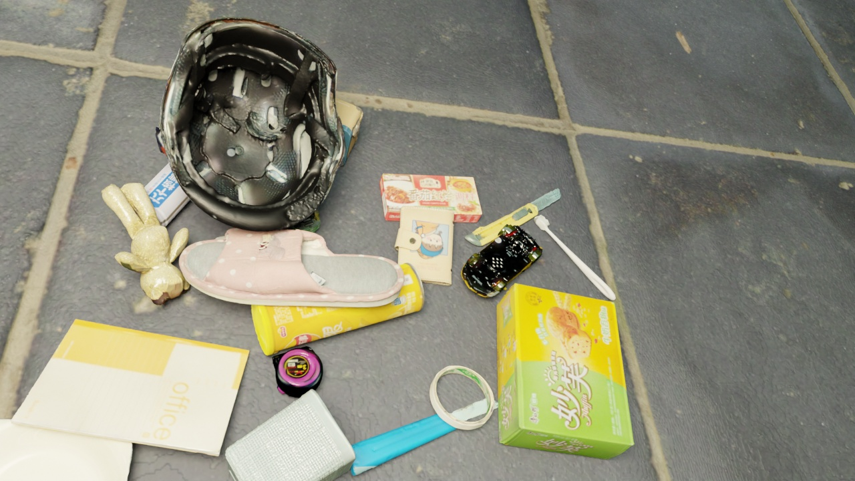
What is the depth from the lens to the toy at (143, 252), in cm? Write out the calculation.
Opposite edges: (103, 189), (188, 289)
Actual size across the view ≈ 16.0 cm
Size in pixels = sqrt((188 - 103)^2 + (289 - 189)^2) = 131 px
Focal length ≈ 610 px
Distance from the camera = focal length * actual size / size in pixels = 610 * 16.0 / 131 = 74.5 cm
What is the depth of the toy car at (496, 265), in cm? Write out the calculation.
Opposite edges: (470, 289), (529, 234)
Actual size across the view ≈ 12.1 cm
Size in pixels = sqrt((529 - 470)^2 + (289 - 234)^2) = 81 px
Distance from the camera = focal length * actual size / size in pixels = 610 * 12.1 / 81 = 91.1 cm
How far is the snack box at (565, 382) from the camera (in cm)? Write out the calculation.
Opposite edges: (565, 292), (565, 453)
Actual size across the view ≈ 21.6 cm
Size in pixels = 453 - 292 = 161 px
Distance from the camera = focal length * actual size / size in pixels = 610 * 21.6 / 161 = 81.8 cm
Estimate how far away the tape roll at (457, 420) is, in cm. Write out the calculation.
Opposite edges: (429, 397), (494, 397)
Actual size across the view ≈ 8.4 cm
Size in pixels = 494 - 429 = 65 px
Distance from the camera = focal length * actual size / size in pixels = 610 * 8.4 / 65 = 78.8 cm
